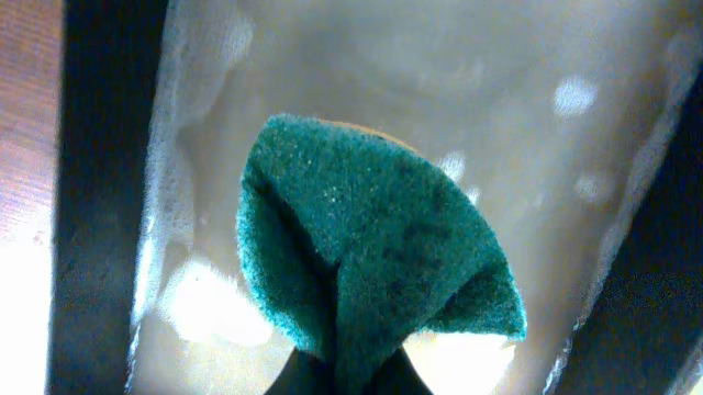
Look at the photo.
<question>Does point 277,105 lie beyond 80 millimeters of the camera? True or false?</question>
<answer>true</answer>
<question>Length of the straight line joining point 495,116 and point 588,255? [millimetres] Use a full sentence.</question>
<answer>The distance from point 495,116 to point 588,255 is 68 millimeters.</answer>
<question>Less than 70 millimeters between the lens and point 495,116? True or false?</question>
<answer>false</answer>
